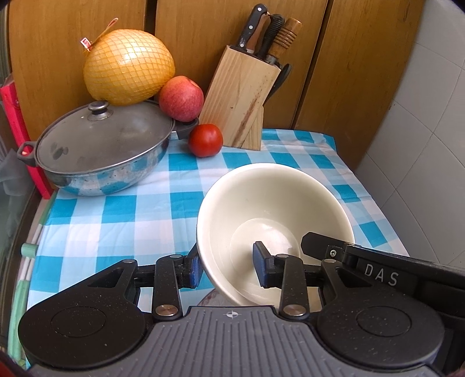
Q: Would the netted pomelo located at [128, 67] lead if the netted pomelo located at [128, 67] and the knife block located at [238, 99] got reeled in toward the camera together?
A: yes
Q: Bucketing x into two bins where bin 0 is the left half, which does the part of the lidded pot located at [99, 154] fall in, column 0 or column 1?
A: column 0
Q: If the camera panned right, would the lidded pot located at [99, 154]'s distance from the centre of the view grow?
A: yes
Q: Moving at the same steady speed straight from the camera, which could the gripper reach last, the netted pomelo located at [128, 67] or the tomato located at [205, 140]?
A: the tomato
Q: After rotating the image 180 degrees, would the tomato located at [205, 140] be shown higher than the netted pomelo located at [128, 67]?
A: yes
